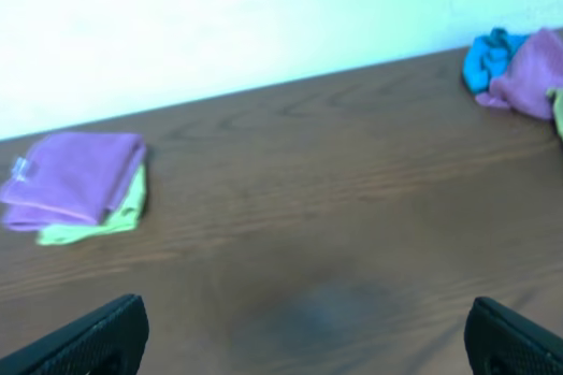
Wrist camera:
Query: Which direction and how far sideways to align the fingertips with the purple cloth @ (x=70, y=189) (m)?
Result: About 0.292 m to the left, I think.
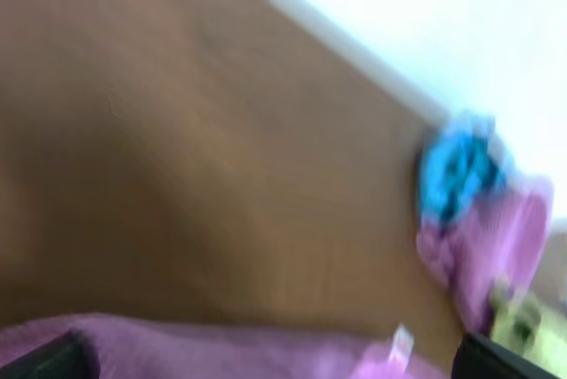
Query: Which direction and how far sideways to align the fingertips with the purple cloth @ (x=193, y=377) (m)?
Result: About 0.035 m to the left, I think.
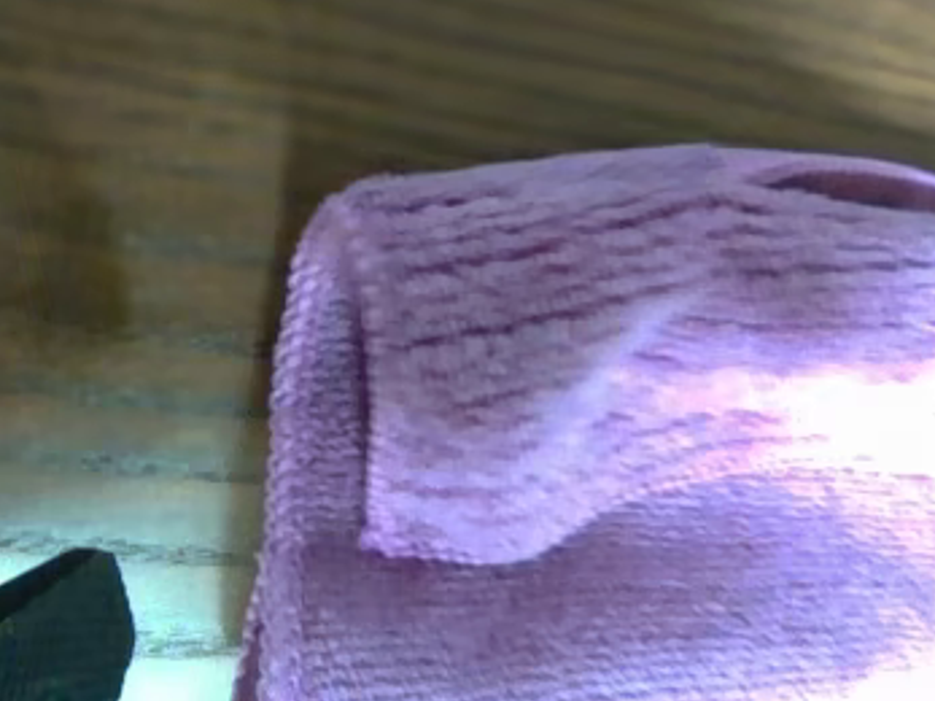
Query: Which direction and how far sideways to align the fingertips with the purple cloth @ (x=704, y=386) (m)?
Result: About 0.025 m to the right, I think.
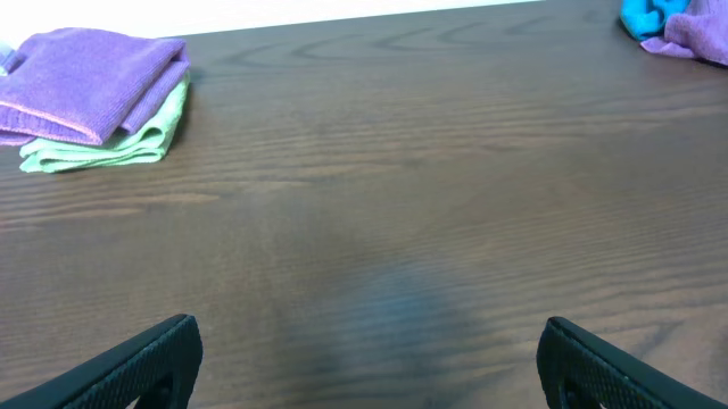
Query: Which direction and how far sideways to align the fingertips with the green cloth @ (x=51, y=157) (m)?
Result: About 0.271 m to the left, I think.
